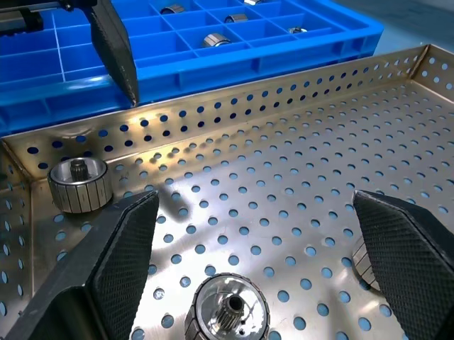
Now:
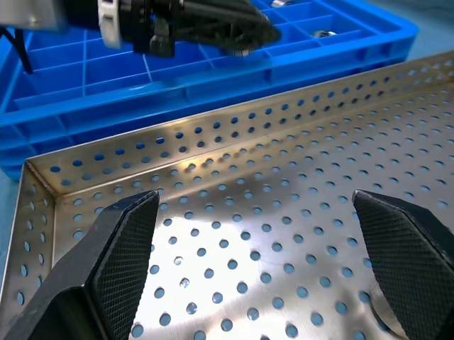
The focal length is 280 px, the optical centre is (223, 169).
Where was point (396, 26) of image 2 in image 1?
[363, 24]
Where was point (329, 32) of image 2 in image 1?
[301, 29]
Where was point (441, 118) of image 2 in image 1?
[402, 109]
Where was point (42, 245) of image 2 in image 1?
[21, 227]
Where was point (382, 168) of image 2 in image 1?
[355, 151]
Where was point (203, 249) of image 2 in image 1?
[193, 227]
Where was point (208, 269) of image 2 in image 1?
[198, 245]
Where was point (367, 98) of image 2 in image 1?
[338, 89]
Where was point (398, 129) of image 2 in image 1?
[366, 118]
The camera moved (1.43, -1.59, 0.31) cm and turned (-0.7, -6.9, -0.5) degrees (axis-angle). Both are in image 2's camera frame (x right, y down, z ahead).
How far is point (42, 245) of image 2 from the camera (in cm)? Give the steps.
Same point in image 1: (21, 227)
Lens distortion: small
Corrected for the turn = (21, 227) rotated by (0.7, 6.9, 0.5) degrees = (68, 218)
Disparity in y = 218 - 245 = -27 px
Pixels from centre = 218 - 169 = 49 px
Depth = (focal length * move down - pixels from centre * move ahead) / disparity = (280 * (-1.59) - 49 * 0.31) / (-27) = (-445.2 - 15.19) / (-27) = -460.39 / (-27) = 17.1 cm
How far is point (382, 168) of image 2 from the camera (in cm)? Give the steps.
Same point in image 1: (355, 151)
Lens distortion: small
Corrected for the turn = (355, 151) rotated by (0.7, 6.9, 0.5) degrees = (399, 148)
Disparity in y = 148 - 168 = -20 px
Pixels from centre = 148 - 169 = -21 px
Depth = (focal length * move down - pixels from centre * move ahead) / disparity = (280 * (-1.59) - (-21) * 0.31) / (-20) = (-445.2 - (-6.51)) / (-20) = -438.69 / (-20) = 21.9 cm
